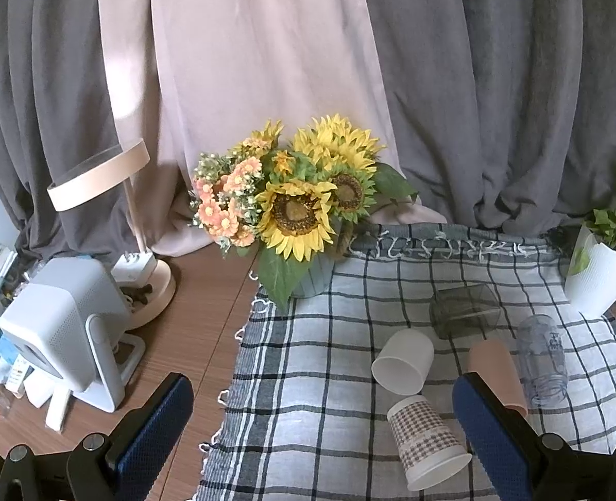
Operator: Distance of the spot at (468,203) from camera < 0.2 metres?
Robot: No
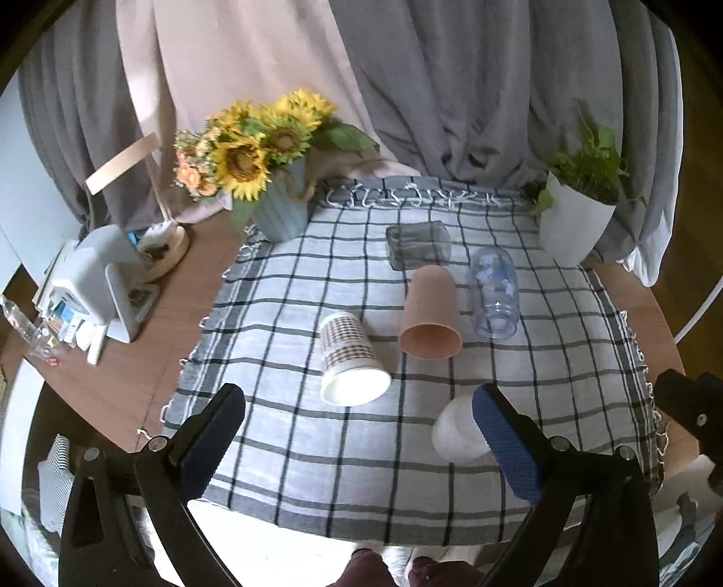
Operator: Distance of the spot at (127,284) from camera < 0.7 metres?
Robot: Yes
